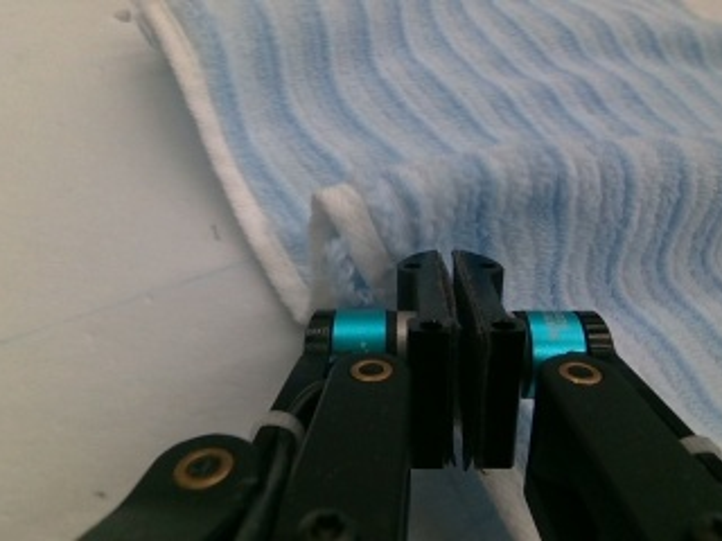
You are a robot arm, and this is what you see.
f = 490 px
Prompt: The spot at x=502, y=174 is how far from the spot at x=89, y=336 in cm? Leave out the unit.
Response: 10.4

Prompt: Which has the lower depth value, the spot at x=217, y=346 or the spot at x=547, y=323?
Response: spot at x=547, y=323

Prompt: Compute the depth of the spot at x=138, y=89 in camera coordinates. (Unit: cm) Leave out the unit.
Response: 16.4

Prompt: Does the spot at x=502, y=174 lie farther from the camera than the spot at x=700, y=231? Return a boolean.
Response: false

